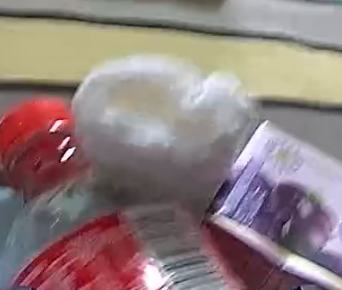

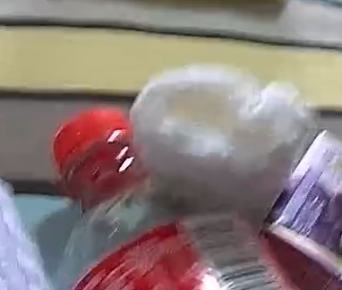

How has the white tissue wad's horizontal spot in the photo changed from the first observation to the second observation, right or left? right
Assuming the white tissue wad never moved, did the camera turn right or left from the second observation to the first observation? right
